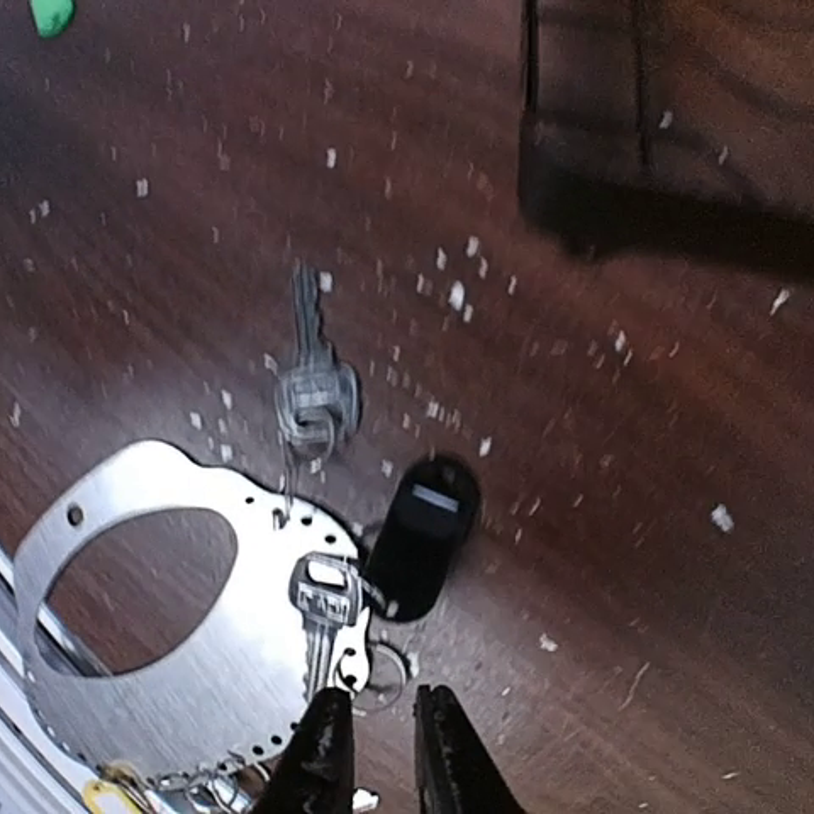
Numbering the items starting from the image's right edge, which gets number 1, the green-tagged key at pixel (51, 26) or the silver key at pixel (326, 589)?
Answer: The silver key.
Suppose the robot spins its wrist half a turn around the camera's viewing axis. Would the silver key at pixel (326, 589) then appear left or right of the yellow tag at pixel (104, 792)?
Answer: Left.
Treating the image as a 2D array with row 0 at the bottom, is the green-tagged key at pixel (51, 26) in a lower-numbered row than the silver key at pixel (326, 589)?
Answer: No.
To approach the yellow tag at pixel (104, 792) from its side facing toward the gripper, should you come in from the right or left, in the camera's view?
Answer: Right.
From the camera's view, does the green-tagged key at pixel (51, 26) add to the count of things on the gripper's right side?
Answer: No.
